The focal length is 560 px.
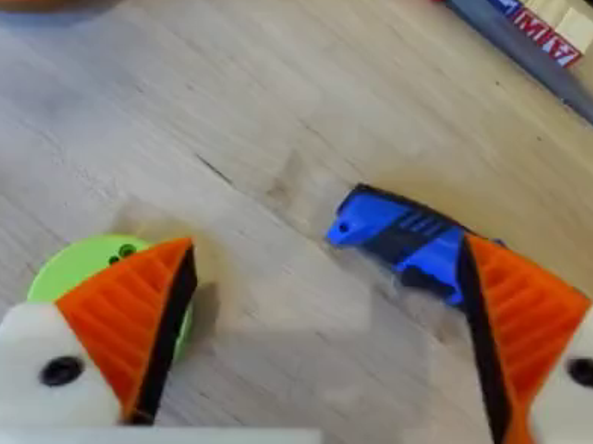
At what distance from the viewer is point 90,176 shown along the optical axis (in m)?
0.345

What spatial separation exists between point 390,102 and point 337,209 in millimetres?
93

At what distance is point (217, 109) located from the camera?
37.2 centimetres

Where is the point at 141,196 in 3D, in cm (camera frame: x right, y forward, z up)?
(-9.6, 34.9, 1.6)

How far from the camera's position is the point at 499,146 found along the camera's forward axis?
415 mm

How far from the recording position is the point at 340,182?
1.249ft

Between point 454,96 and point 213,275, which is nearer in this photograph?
point 213,275

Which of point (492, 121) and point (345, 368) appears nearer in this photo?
point (345, 368)

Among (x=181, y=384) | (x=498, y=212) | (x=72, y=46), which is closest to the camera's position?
(x=181, y=384)

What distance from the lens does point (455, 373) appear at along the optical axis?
370 mm

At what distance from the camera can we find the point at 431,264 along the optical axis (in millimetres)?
346

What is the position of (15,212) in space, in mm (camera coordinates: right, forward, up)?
(-165, 331, 5)

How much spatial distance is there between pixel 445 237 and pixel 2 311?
26.4cm

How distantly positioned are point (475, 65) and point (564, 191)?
119 mm

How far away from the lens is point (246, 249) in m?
0.357

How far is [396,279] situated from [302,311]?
0.069 meters

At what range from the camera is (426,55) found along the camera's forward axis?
0.418 metres
